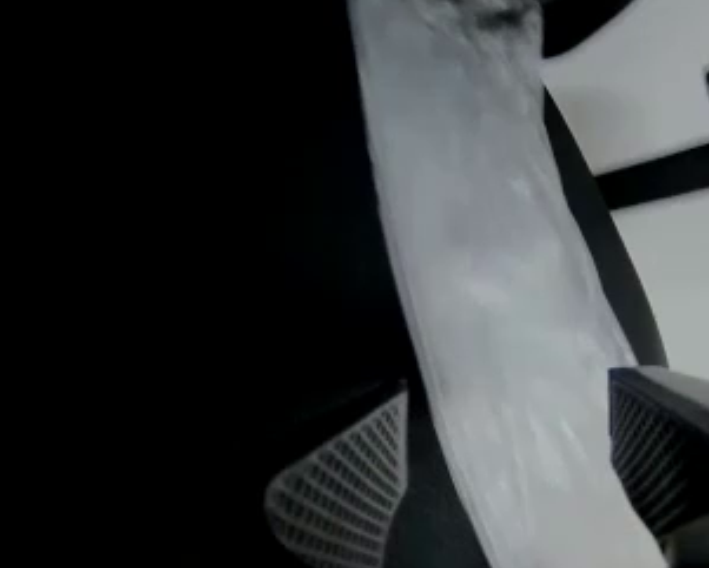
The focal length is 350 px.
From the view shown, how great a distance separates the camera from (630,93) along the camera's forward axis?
1.063 feet

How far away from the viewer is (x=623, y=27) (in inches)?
11.34

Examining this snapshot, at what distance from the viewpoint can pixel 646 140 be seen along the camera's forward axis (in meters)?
0.337

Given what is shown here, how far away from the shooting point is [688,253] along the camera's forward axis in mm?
338

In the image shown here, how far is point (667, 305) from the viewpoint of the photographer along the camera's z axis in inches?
14.76

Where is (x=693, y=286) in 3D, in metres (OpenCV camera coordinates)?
(0.456, 0.027, 0.345)

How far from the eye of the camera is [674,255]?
353 millimetres

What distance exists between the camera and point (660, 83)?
0.950ft

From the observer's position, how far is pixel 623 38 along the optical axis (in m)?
0.296

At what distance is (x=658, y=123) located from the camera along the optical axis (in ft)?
1.037
